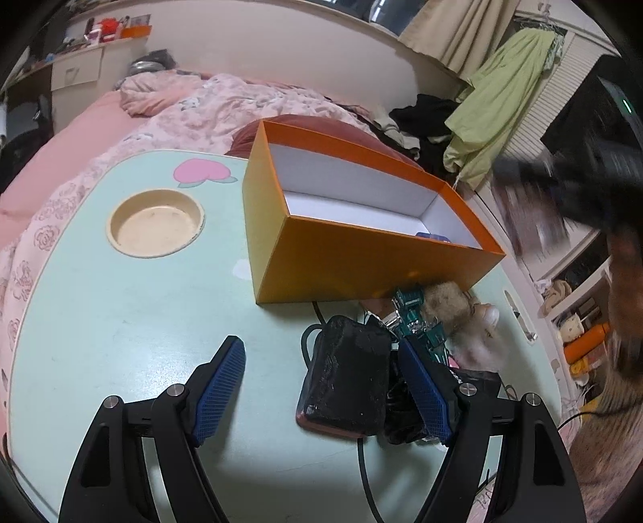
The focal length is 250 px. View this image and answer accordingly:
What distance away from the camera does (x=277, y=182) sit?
12.0 centimetres

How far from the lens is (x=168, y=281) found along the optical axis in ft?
0.426

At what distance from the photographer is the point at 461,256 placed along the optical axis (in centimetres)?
17.0

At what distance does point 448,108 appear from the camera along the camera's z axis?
1025 millimetres

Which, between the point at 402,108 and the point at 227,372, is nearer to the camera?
the point at 227,372

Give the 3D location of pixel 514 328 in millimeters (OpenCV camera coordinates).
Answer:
(254, 73, 249)

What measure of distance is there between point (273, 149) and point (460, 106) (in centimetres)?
123.0

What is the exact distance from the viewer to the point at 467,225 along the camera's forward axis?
24.4 centimetres

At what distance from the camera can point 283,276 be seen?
13.3 centimetres

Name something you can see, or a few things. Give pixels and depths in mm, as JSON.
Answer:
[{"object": "furry toy", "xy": [446, 305], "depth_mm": 168}, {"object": "table", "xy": [119, 322], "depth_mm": 101}, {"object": "black pouch", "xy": [345, 386], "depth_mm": 101}]

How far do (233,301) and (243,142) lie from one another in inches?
8.98

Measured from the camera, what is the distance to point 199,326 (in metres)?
0.122

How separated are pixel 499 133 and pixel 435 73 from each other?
60.8cm

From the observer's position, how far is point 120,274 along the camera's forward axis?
0.383ft

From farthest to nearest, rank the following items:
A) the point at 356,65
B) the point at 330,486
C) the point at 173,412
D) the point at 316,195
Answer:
the point at 356,65
the point at 316,195
the point at 330,486
the point at 173,412

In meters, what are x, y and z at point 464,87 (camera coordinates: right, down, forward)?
(0.880, -1.144, 1.013)

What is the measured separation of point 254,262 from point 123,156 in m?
0.389

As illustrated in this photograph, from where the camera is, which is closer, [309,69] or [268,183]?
[268,183]
